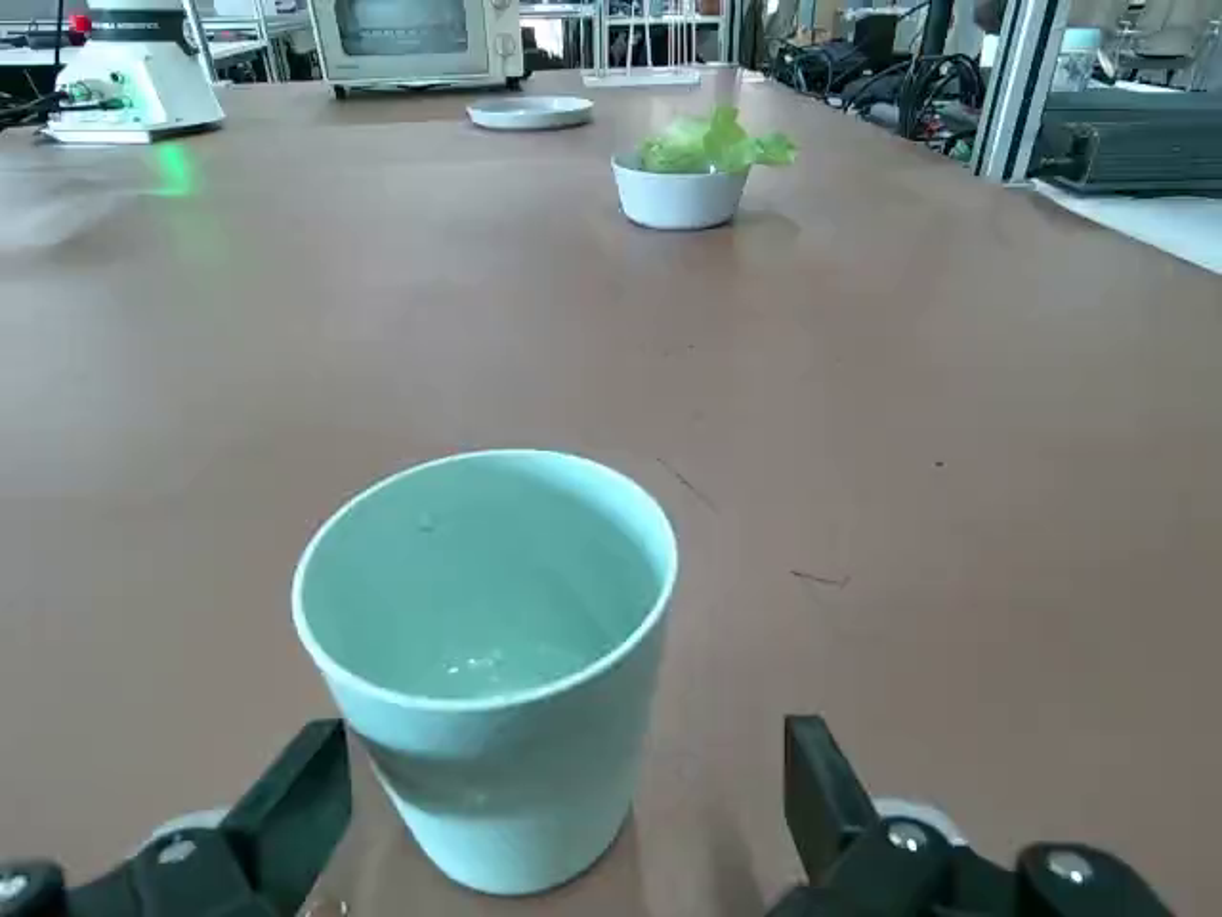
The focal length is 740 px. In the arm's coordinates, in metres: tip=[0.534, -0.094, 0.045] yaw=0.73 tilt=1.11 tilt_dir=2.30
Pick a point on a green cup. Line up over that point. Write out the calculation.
Green cup: at (489, 648)
Spot straight below the gripper: (582, 846)
Offset right in the image ≈ -0.027 m
Offset up in the image ≈ 0.044 m
Image right, in the arm's axes = (cos(yaw), sin(yaw)) = (cos(0.73), sin(0.73)) = (0.745, 0.667)
Image up, in the arm's axes = (-sin(yaw), cos(yaw)) = (-0.667, 0.745)
Move = offset right * image right + offset up * image up = -0.027 * (0.745, 0.667) + 0.044 * (-0.667, 0.745) = (-0.049, 0.015) m
Target = tip + move = (0.534, -0.094) + (-0.049, 0.015) = (0.485, -0.079) m
Length of the move = sqrt((-0.049)^2 + 0.015^2) = 0.051 m
Lined up before the move (within 0.02 m)? 0.051 >= 0.02, so no
